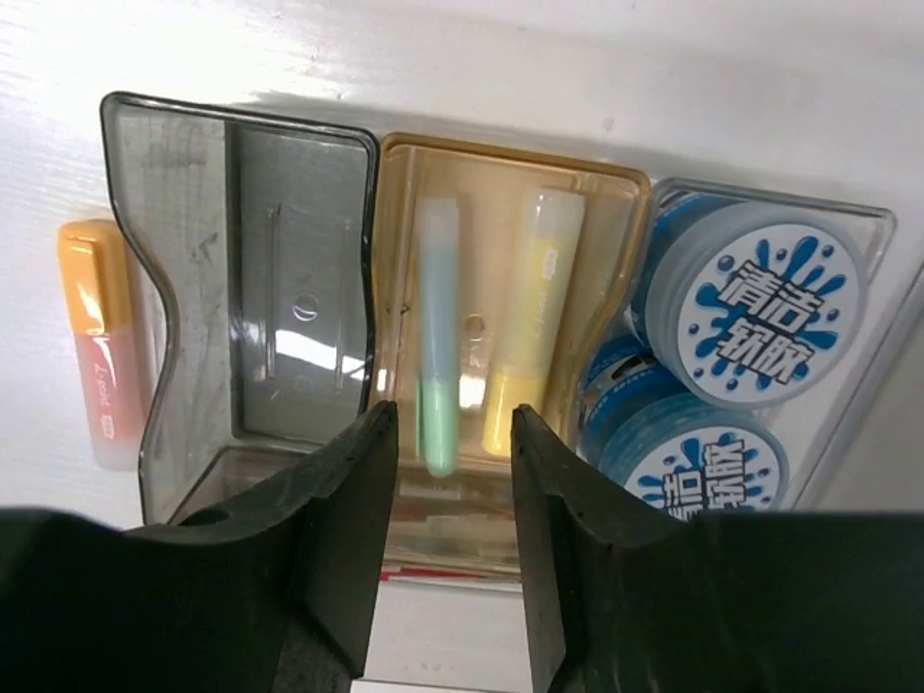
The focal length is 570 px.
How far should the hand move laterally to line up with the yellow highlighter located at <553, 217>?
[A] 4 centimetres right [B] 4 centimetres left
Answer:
[A]
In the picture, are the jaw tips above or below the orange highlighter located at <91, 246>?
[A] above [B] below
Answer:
[B]
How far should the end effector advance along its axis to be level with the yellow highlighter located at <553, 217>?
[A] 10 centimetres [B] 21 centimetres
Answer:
[A]
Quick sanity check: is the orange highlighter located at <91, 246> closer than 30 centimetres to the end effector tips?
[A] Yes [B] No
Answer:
[A]
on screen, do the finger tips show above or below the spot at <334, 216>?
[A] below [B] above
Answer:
[A]
